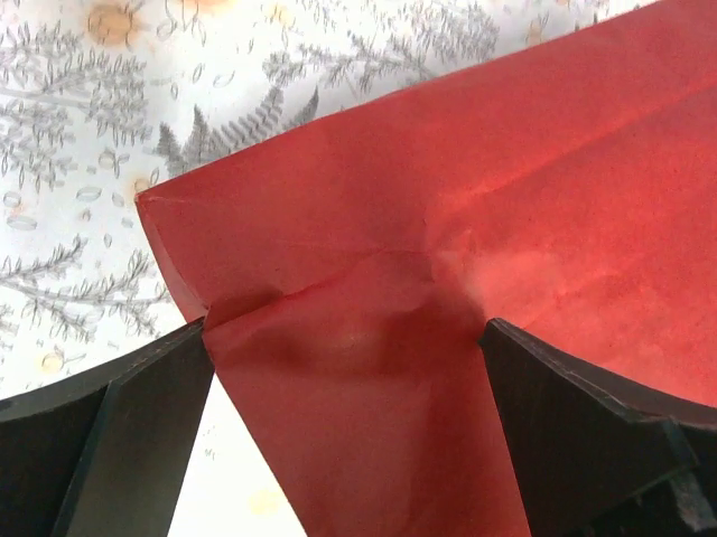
> Am I right that the spot at (255, 64) is closer to the camera than the spot at (287, 160), or not? Write 1 for yes and 0 for no.
0
> Could you estimate how far the spot at (93, 216) is from the camera, in metres? No need to be exact.
0.21 metres
> depth check: the spot at (425, 87) vs the spot at (457, 293), which is farther
The spot at (425, 87)
> What is the depth value of the spot at (178, 351), in metres? No need to be exact.
0.12 metres
